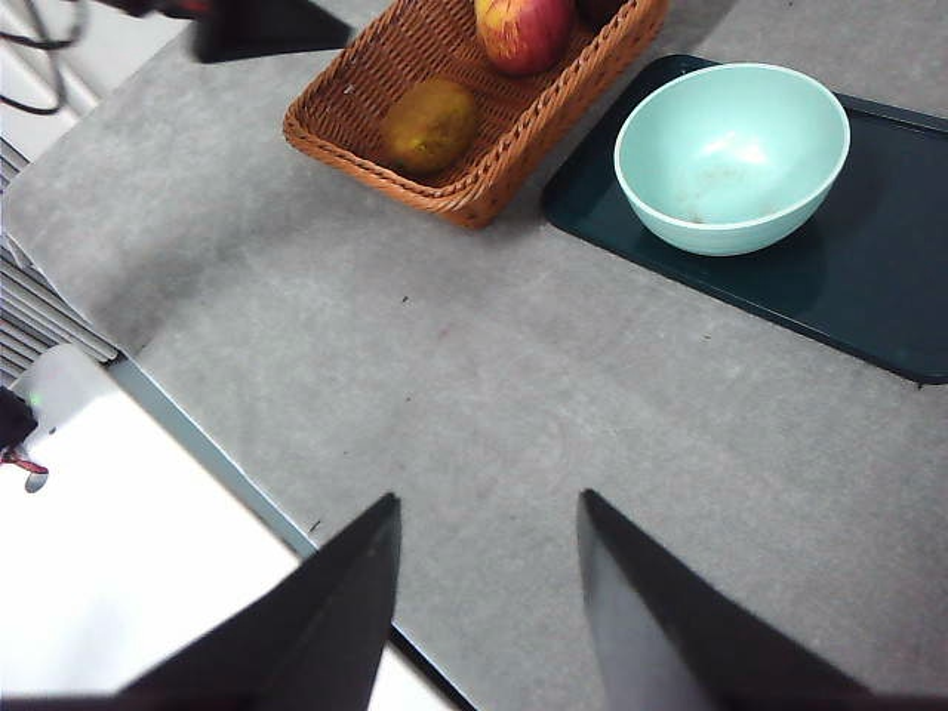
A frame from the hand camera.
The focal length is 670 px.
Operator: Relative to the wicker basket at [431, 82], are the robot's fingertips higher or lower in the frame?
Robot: Lower.
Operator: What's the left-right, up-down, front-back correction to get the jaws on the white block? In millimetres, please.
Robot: 215 left, 197 down, 234 forward
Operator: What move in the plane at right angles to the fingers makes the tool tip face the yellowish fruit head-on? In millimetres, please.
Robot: 37 left, 53 up
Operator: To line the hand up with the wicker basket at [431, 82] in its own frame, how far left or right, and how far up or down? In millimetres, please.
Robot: 38 left, 80 up
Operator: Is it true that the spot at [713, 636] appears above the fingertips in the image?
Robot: No.
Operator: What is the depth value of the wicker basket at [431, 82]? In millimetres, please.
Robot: 465
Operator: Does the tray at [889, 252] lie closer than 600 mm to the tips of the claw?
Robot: Yes.
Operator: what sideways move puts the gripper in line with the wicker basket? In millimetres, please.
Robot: 38 left
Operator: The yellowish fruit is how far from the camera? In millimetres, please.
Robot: 454
